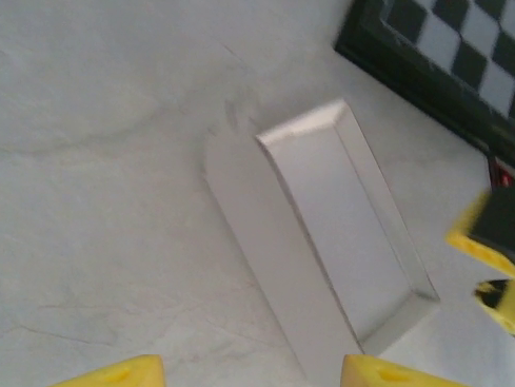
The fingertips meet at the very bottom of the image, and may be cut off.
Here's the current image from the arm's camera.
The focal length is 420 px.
- Tell me the distance from the viewpoint to the chequered board at (493, 40).
1: 39 cm
2: 18 cm
3: 8 cm
4: 86 cm
- 1
- Tell me the distance from the viewpoint to the paper box at (345, 230).
1: 37 cm
2: 24 cm
- 1
- On which side, left or right, of the fingers is the chequered board at (493, 40)?
1: left
2: right
- 2
- How far left or right should I steer the arm to line up with the paper box at (345, 230)?
1: right: 9 cm
2: left: 9 cm
- 1
